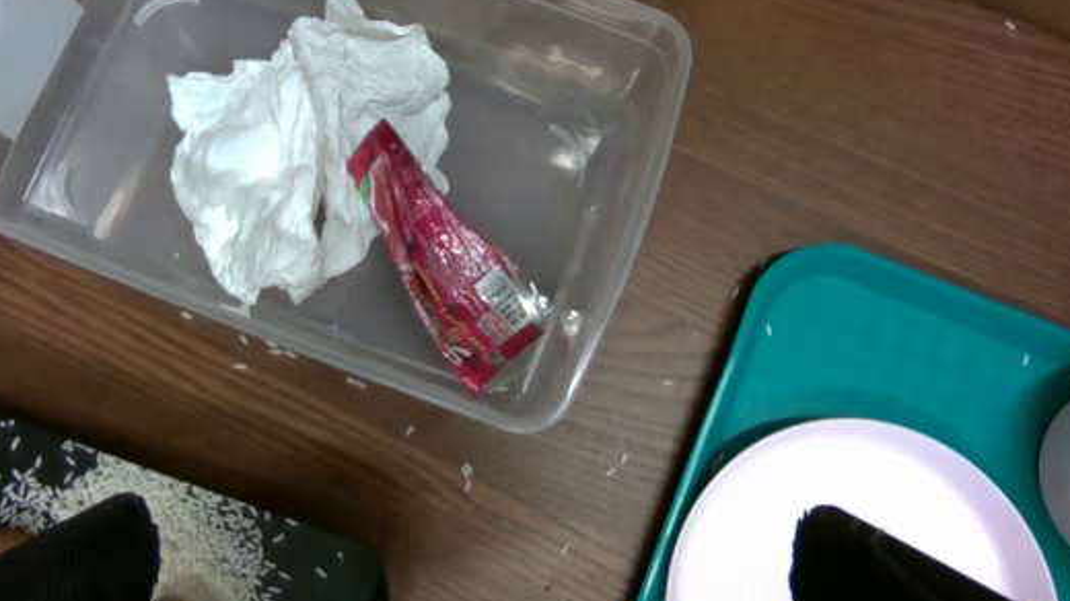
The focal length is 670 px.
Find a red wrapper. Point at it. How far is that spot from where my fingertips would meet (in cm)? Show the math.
Where the fingertips would meet: at (472, 533), depth ~ 9.5 cm
Red wrapper: at (478, 305), depth ~ 34.4 cm
Ahead = object depth - fingertip depth = 34.4 - 9.5 = 24.9 cm
Right of the fingertips ~ 0.1 cm
Down from the fingertips ~ -2.9 cm
Straight-line distance = sqrt(ahead**2 + right**2 + down**2) = sqrt(24.9**2 + 0.1**2 + (-2.9)**2) = 25.1 cm
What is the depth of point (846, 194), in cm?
37.9
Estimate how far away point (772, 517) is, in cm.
34.3
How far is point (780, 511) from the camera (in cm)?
34.3
